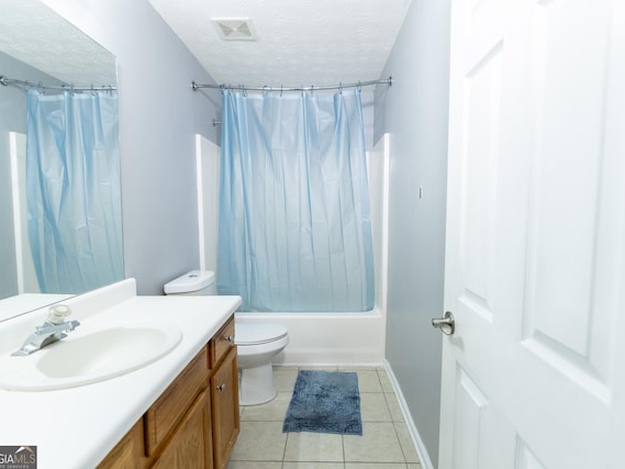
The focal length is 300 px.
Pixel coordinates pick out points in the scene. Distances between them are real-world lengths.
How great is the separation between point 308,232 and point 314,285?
0.45 meters

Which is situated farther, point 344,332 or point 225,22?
point 344,332

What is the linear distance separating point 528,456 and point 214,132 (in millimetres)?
2673

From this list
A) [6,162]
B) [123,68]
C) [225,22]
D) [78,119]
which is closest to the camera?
[6,162]

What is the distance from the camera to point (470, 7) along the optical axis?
780mm

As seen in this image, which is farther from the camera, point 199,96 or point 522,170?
point 199,96

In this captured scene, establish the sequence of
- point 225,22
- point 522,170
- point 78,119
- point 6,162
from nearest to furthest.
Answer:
point 522,170
point 6,162
point 78,119
point 225,22

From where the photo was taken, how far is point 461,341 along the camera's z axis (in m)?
0.84

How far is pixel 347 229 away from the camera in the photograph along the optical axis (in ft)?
8.03

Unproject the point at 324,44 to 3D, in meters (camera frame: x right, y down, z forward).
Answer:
(0.08, -1.26, 2.01)

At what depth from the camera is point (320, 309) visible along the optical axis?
8.33 feet

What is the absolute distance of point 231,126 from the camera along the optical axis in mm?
2384

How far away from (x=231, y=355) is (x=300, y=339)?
1122 millimetres

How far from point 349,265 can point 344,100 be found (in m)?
1.32

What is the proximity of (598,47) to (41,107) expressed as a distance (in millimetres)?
1473

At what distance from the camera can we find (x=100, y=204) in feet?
4.29

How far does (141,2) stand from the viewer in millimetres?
1574

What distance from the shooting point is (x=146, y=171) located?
1.61m

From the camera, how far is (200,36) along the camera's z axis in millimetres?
1944

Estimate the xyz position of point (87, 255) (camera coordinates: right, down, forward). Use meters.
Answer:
(-0.92, 0.09, 1.25)

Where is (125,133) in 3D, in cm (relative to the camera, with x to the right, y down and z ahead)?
(-88, -48, 144)

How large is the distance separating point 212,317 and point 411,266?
43.6 inches

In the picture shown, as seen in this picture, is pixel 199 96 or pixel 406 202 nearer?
pixel 406 202
